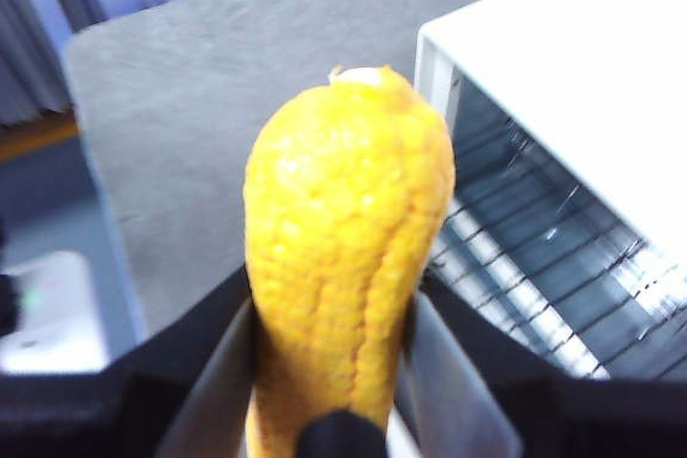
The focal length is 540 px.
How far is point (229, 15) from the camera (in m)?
0.730
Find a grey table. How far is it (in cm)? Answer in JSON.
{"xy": [204, 62], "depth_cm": 66.8}
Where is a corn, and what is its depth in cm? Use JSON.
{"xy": [346, 254], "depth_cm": 9.1}
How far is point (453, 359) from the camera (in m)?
0.089
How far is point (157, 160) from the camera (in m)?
0.568
